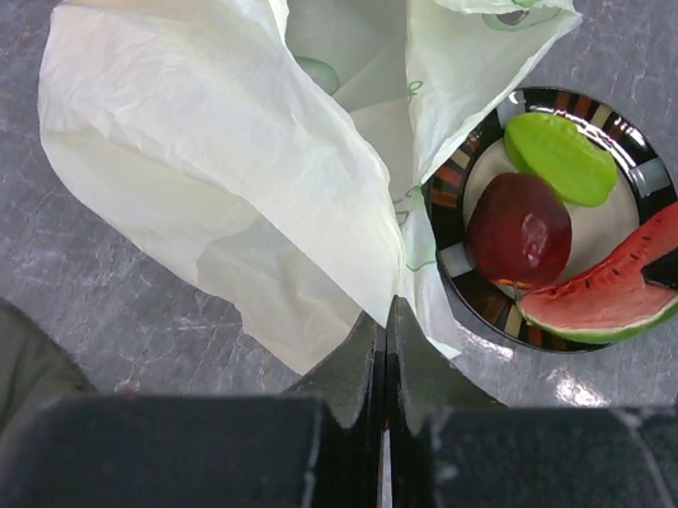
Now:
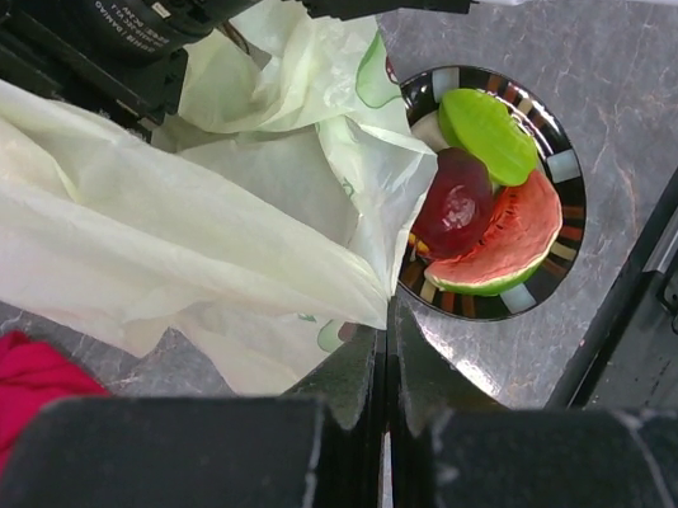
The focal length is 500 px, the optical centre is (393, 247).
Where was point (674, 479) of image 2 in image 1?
on the gripper
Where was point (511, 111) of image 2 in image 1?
[583, 126]
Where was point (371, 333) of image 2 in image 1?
on the gripper
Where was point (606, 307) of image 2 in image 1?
out of view
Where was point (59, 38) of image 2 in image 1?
moved
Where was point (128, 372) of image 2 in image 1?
hidden
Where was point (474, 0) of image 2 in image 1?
moved
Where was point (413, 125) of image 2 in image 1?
[480, 155]
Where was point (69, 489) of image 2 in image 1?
on the gripper
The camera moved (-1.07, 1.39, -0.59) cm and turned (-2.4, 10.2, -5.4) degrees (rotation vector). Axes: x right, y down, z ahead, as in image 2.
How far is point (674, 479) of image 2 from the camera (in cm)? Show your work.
In image 1: it moves with the camera, so can't triangulate
Depth ≈ 3.1 cm
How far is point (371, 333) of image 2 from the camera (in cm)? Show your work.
In image 1: it moves with the camera, so can't triangulate
Depth ≈ 11.5 cm
